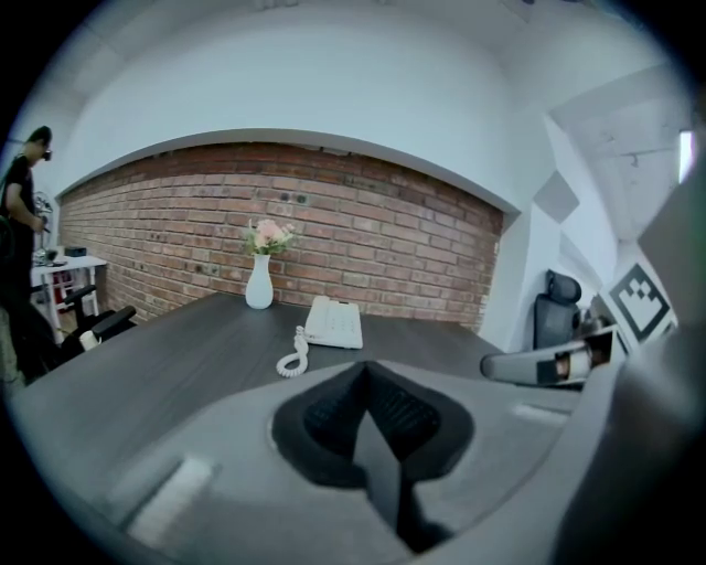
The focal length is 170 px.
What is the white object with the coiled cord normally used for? It is a telephone, normally used for making and receiving voice calls.
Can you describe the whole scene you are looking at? I see a dark tabletop with a white vase of flowers and a white corded telephone on it, in front of a wall of reddish bricks with a white section above. A person in dark clothes stands at the far left near a white table, and a black chair is visible on the right. The dark jaws of a gripper are in the foreground.
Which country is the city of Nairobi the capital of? Kenya
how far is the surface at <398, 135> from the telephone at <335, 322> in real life Roughly 69.5 cm in a straight line.
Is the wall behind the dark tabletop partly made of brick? Yes, it is.
